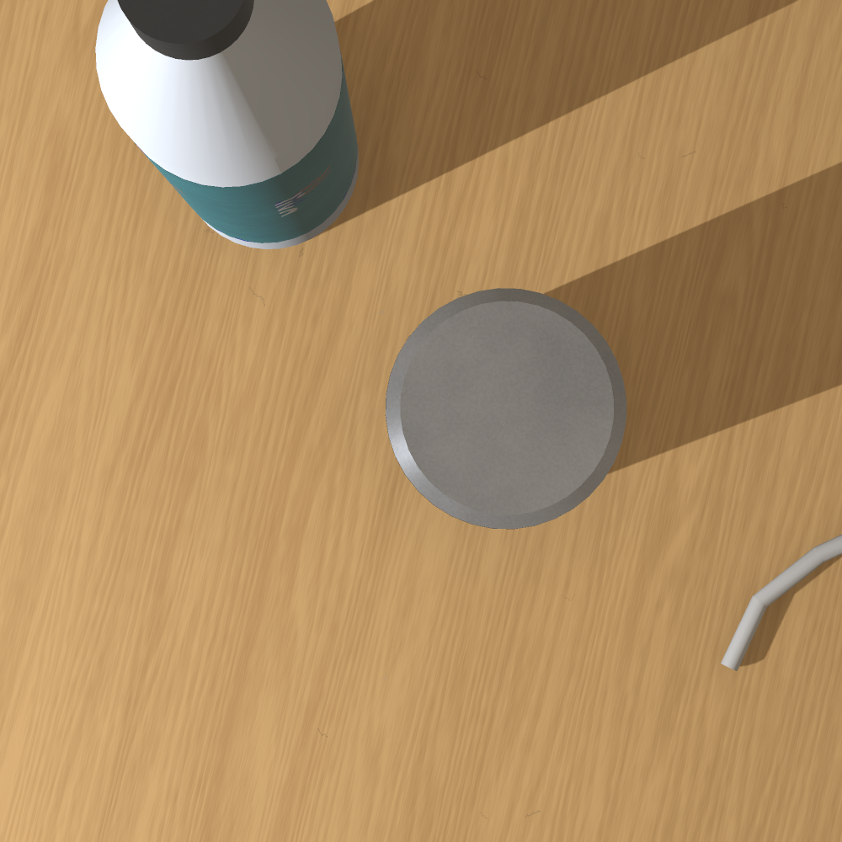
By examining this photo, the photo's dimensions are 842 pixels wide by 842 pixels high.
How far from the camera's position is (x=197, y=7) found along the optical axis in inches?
12.66

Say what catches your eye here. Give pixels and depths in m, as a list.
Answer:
- can (505, 408): 0.391 m

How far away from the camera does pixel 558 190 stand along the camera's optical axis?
0.516 meters

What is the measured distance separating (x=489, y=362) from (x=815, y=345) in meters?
0.173

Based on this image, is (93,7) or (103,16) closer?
(103,16)

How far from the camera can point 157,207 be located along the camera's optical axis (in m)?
0.515

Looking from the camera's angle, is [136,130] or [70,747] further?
[70,747]

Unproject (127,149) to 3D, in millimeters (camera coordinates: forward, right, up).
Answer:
(516, -105, 97)

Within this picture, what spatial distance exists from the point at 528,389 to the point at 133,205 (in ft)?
0.633

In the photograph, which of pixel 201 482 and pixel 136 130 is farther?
pixel 201 482

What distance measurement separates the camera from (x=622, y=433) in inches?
15.54

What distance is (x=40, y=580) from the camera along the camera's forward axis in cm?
51.1

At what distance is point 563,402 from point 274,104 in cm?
11.0

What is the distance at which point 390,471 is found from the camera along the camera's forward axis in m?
0.513

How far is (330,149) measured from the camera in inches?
16.60

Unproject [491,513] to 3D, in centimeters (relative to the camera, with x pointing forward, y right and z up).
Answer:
(39.0, 1.9, -2.5)

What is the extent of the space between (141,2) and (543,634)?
0.902 feet

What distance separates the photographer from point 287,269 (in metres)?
0.515
